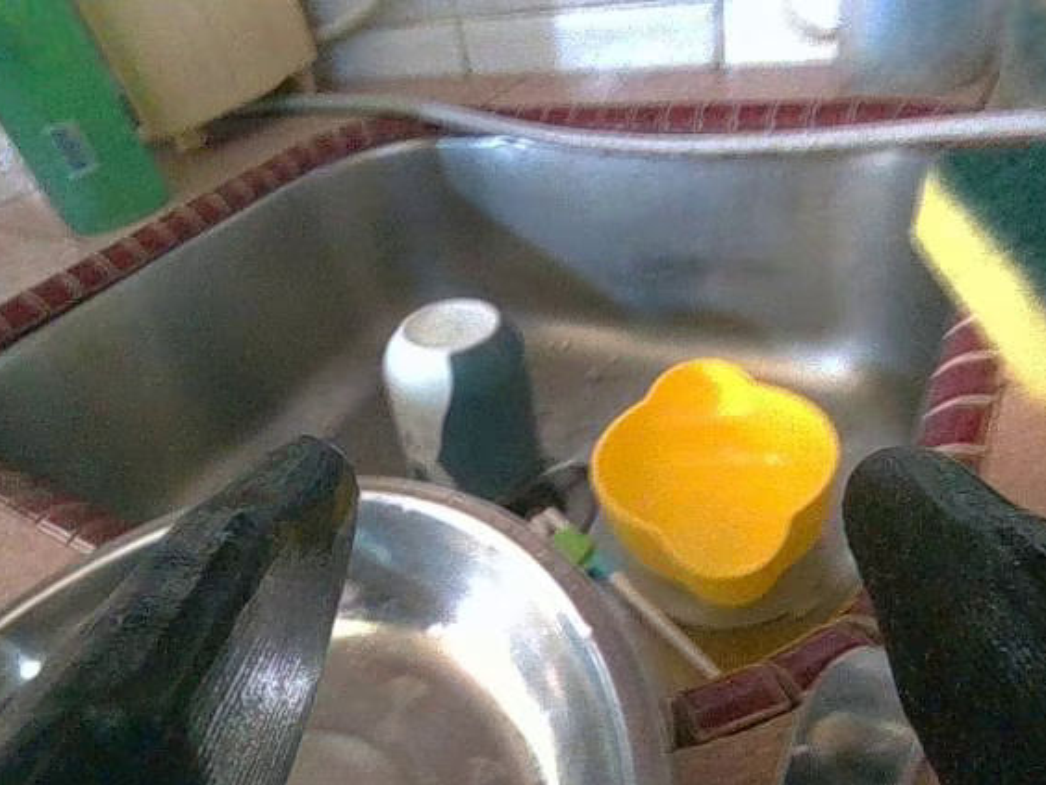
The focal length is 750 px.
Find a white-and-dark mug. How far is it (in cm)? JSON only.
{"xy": [455, 392], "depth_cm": 38.4}
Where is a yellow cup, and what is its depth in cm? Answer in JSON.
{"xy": [714, 464], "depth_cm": 34.8}
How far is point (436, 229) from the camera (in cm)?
49.8
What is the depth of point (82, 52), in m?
0.386
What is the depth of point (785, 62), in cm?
42.2
